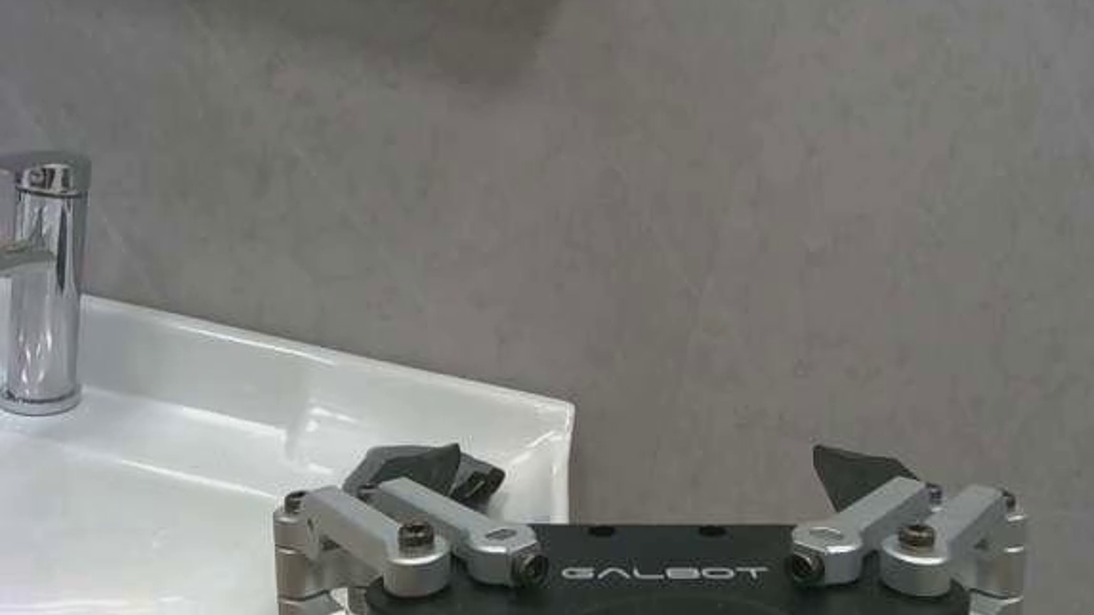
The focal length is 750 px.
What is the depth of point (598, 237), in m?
0.630
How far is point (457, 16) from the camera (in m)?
0.585
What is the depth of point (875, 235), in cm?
64.2
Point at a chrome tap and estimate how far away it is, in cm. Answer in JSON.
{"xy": [44, 258], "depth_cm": 51.2}
